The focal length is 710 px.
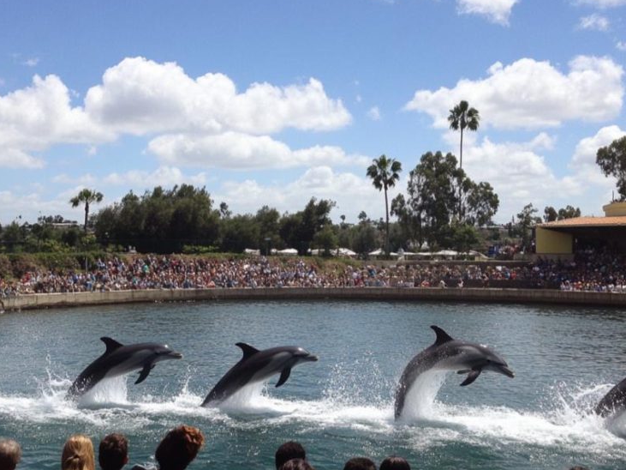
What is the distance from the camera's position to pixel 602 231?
181 ft

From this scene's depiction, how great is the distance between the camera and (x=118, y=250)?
59.6 meters

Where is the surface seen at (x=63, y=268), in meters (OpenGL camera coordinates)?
(-16.84, -2.23, -47.60)

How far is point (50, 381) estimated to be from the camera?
58.7 feet

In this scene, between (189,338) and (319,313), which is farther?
(319,313)

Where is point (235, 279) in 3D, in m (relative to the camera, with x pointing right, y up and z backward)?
(-5.30, -3.03, -48.88)

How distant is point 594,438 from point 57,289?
114 feet

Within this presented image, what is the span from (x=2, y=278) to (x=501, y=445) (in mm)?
38320

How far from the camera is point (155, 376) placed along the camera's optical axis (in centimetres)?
1903

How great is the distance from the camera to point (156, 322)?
31993 mm

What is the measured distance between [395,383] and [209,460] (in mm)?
8147

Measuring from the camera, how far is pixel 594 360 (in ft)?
74.4

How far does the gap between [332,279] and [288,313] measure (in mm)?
14955

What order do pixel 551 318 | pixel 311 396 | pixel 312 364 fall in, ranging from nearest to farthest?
pixel 311 396, pixel 312 364, pixel 551 318

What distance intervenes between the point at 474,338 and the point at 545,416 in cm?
1338

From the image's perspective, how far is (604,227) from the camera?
54040mm

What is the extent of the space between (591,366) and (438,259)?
151 ft

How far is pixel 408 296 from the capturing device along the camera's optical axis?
4626cm

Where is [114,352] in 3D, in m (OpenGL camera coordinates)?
(-4.10, -2.41, -14.57)

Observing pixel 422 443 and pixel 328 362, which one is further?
pixel 328 362

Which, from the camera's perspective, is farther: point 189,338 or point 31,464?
point 189,338

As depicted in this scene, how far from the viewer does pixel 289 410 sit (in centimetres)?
1497

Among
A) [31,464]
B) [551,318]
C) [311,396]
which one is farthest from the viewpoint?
[551,318]
